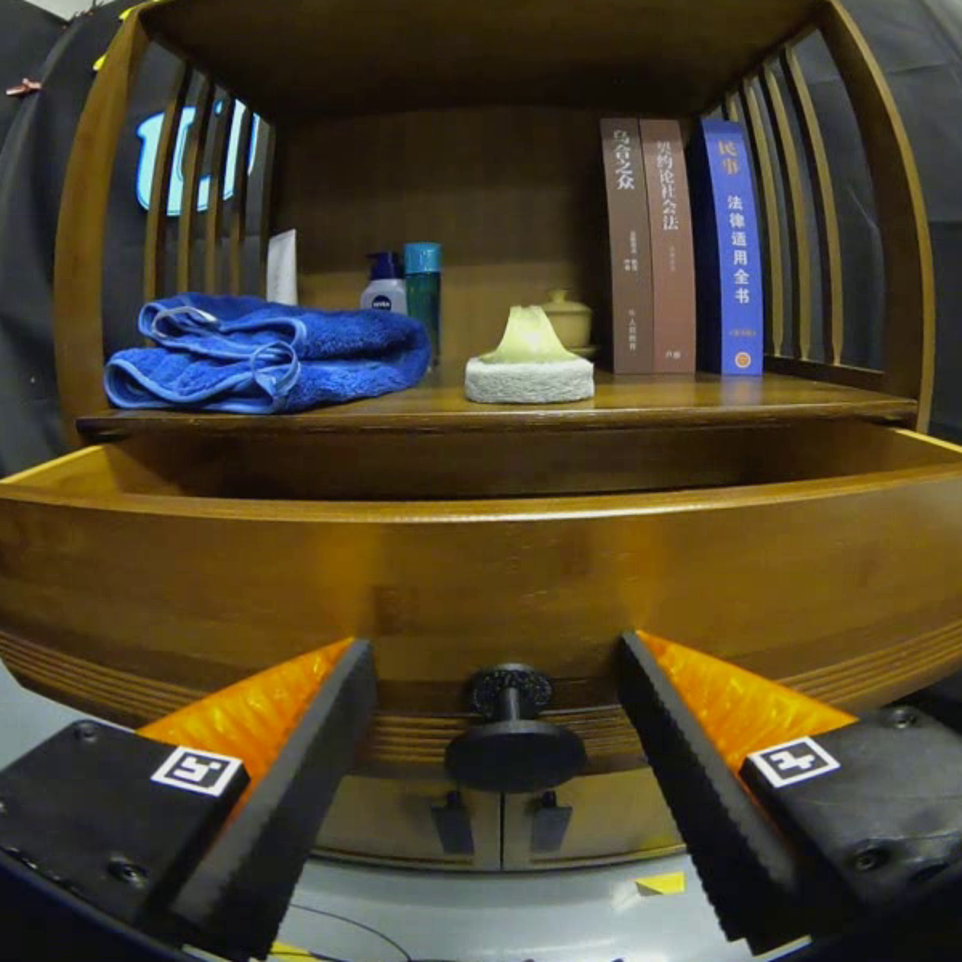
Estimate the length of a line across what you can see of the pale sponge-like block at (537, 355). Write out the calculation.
Actual span: about 5.8 cm
Edge pixels: (476, 355), (581, 355)
Apparent span = 581 - 476 = 105 px
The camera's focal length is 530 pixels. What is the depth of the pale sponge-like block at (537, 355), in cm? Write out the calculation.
Distance = focal length * actual span / apparent span = 530 * 5.8 / 105 = 29.3 cm
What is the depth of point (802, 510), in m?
0.135
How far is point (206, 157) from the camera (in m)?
0.394
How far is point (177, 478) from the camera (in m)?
0.322
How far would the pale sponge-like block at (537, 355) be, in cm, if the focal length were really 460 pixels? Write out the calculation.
Distance = focal length * actual span / apparent span = 460 * 5.8 / 105 = 25.4 cm
